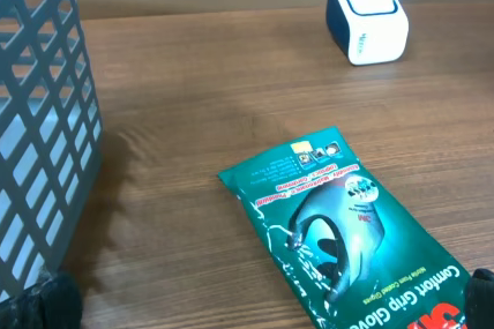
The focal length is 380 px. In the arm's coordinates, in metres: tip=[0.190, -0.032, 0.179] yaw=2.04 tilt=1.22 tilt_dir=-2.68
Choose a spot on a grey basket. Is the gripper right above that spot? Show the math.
Grey basket: pixel (2, 121)
Going straight down, the gripper lands: below the image
Gap right in the image ≈ -0.139 m
Gap up in the image ≈ 0.105 m
Image right, in the arm's axes = (cos(yaw), sin(yaw)) = (cos(2.04), sin(2.04)) = (-0.452, 0.892)
Image up, in the arm's axes = (-sin(yaw), cos(yaw)) = (-0.892, -0.452)
Move = gap right × image right + gap up × image up = -0.139 × (-0.452, 0.892) + 0.105 × (-0.892, -0.452) = (-0.031, -0.171) m
Goal = tip + move = (0.190, -0.032) + (-0.031, -0.171) = (0.159, -0.203) m
Distance to move = √((-0.031)² + (-0.171)²) = 0.174 m
Lined up (within 0.02 m)? 0.174 ≥ 0.02, so no
